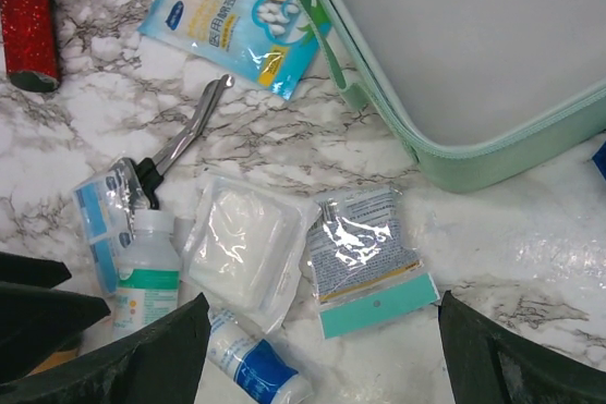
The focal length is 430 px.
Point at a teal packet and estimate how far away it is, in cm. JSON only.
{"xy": [252, 31], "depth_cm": 32.7}
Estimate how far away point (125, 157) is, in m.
0.364
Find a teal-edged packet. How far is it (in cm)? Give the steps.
Location: (371, 279)
Edges: (343, 190), (383, 321)
Size in pixels = √((383 - 343)² + (321 - 190)²) = 137 px
True size ≈ 9.1 cm
Depth = focal length × true size / size in pixels = 430 × 9.1 / 137 = 28.6 cm
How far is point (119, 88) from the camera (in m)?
0.383
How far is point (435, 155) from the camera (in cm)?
20.7
